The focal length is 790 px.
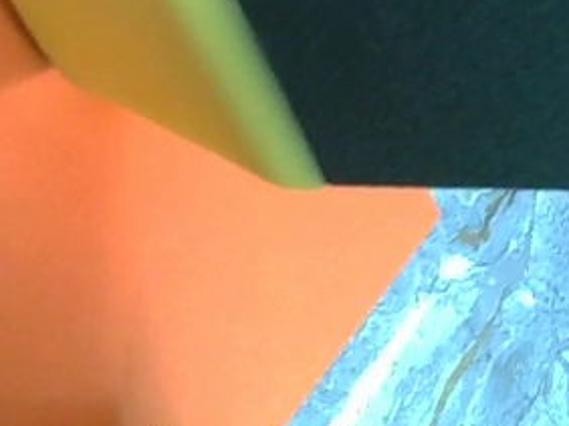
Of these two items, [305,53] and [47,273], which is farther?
[47,273]

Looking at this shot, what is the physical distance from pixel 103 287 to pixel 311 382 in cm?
4.2

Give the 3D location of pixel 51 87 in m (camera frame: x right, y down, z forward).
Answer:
(-0.028, -0.015, 0.092)

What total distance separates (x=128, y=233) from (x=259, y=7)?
0.048 metres

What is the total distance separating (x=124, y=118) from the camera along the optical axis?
9.9cm

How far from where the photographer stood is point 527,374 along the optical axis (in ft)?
0.562

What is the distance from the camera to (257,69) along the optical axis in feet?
0.209

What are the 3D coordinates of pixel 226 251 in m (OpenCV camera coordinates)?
(-0.008, 0.005, 0.112)

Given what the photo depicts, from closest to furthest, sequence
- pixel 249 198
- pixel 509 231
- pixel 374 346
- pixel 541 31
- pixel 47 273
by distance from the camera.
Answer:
pixel 541 31 < pixel 47 273 < pixel 249 198 < pixel 374 346 < pixel 509 231

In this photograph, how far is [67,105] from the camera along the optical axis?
94mm

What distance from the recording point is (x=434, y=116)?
64mm

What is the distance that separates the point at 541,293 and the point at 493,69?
4.86 inches

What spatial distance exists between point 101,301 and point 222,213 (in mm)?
23

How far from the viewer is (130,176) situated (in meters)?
0.100

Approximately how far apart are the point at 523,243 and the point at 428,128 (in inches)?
4.40

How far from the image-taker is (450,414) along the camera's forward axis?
0.152 metres

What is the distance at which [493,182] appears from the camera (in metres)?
0.068

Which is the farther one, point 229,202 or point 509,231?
point 509,231

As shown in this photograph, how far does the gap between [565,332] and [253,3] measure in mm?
144

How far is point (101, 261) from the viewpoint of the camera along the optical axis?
0.098 metres

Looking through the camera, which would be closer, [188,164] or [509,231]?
[188,164]

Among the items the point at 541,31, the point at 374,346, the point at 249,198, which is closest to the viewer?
the point at 541,31

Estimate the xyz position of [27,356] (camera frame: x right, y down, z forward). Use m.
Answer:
(-0.030, 0.017, 0.091)
